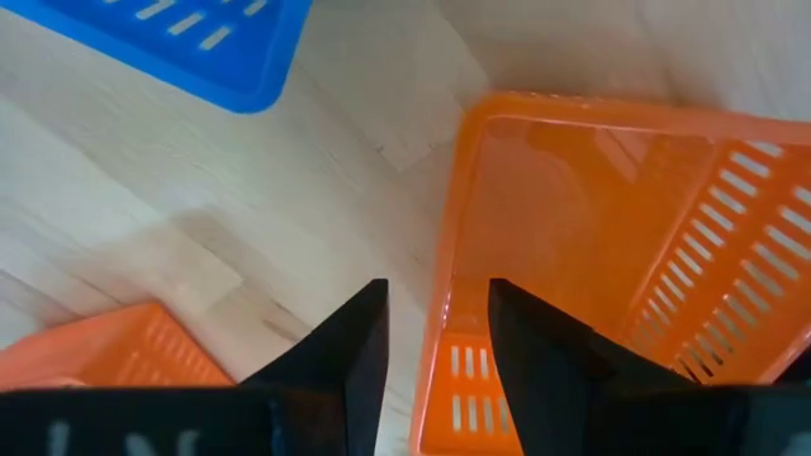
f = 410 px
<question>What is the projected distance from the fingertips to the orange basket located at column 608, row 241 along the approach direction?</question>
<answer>2.2 inches forward.</answer>
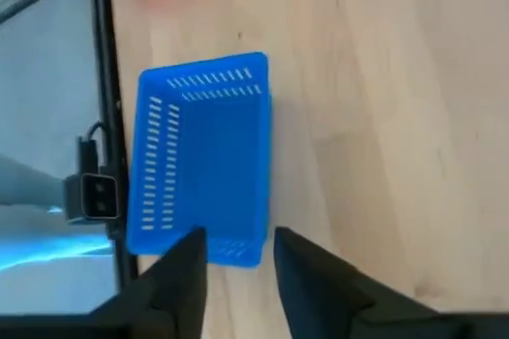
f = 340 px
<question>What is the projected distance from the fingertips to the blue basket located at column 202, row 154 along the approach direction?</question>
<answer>8.1 inches forward.</answer>
